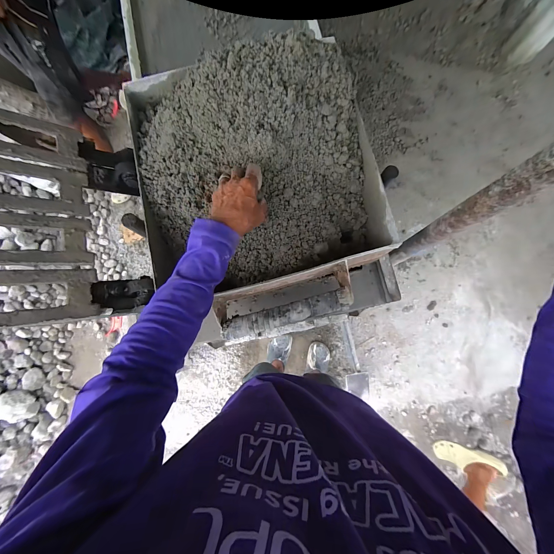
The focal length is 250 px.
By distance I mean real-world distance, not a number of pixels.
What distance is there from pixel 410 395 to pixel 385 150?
57.10 inches

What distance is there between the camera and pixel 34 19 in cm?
78.6

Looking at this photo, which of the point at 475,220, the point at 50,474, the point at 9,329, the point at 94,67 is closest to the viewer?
the point at 50,474

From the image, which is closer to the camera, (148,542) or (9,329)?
(148,542)

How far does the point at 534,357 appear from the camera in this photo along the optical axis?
245 mm

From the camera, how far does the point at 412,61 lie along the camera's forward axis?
1688 millimetres

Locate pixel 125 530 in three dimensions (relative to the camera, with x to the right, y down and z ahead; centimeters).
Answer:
(-9.5, 15.9, 15.5)

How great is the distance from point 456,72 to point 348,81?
1957 millimetres

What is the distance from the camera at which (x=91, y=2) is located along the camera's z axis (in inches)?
57.70

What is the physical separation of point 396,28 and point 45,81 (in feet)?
6.68

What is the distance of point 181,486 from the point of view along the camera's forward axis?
0.649ft

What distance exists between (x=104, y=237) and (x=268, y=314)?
1.48 metres

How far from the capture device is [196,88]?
419 mm

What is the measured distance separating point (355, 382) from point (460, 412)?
2.191 feet

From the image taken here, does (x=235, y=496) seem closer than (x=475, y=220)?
Yes

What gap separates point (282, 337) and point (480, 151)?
1667 millimetres

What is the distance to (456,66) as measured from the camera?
1700mm

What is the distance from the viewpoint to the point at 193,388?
1.34 m

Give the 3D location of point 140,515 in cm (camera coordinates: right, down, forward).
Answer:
(-9.1, 15.9, 16.5)

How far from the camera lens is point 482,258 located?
1.43 m

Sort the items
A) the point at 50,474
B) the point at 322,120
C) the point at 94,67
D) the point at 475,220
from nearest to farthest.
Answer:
the point at 50,474, the point at 475,220, the point at 322,120, the point at 94,67

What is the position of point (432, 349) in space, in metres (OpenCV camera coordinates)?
(0.867, 0.405, 1.376)

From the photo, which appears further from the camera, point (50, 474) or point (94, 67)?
point (94, 67)
